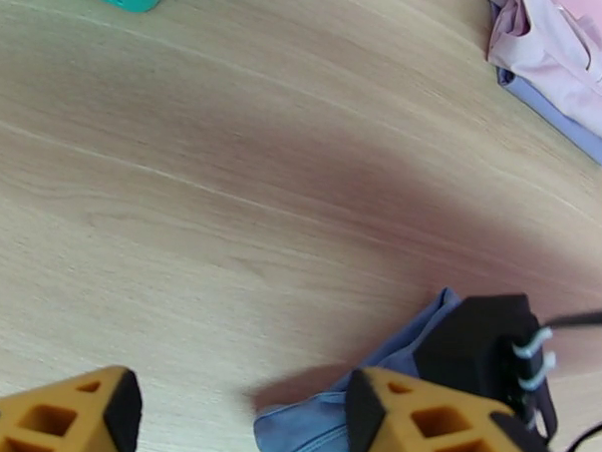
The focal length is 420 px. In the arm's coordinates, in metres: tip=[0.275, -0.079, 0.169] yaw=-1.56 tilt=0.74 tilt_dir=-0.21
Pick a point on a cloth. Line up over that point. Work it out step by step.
Cloth: at (302, 437)
Spot straight below the gripper: (185, 324)
Gap right in the image ≈ 0.062 m
Gap up in the image ≈ -0.067 m
Image right, in the arm's axes = (cos(yaw), sin(yaw)) = (cos(-1.56), sin(-1.56)) = (0.011, -1.000)
Image up, in the arm's axes = (-sin(yaw), cos(yaw)) = (1.000, 0.011)
Move = gap right × image right + gap up × image up = 0.062 × (0.011, -1.000) + (-0.067) × (1.000, 0.011) = (-0.066, -0.063) m
Goal = tip + move = (0.275, -0.079) + (-0.066, -0.063) = (0.209, -0.142) m
Length of the move = √((-0.066)² + (-0.063)²) = 0.091 m
Already lined up (within 0.02 m)? 0.091 ≥ 0.02, so no
